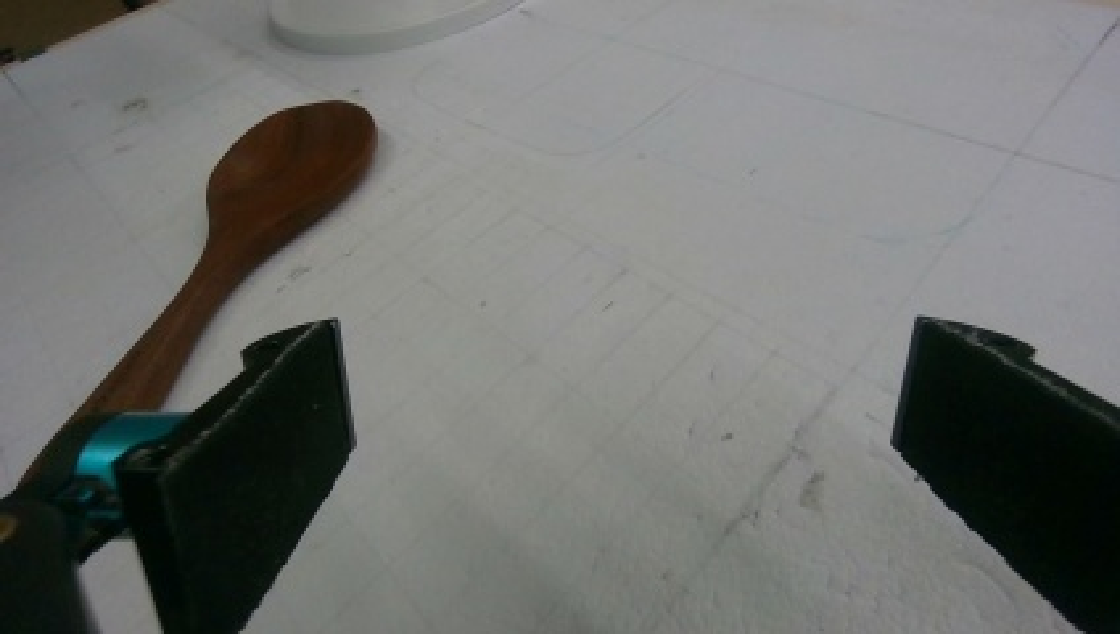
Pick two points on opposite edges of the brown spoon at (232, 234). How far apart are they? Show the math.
True size ≈ 18.2 cm
Endpoints: (67, 420), (350, 103)
Size in the image = sqrt((350 - 67)^2 + (420 - 103)^2) = 425 px
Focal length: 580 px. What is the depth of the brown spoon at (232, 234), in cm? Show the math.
Depth = focal length * true size / size in the image = 580 * 18.2 / 425 = 24.8 cm
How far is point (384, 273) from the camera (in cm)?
22.3
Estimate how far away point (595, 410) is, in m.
0.170
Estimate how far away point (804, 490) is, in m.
0.146
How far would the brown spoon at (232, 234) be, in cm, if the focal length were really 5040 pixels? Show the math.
Depth = focal length * true size / size in the image = 5040 * 18.2 / 425 = 215.8 cm
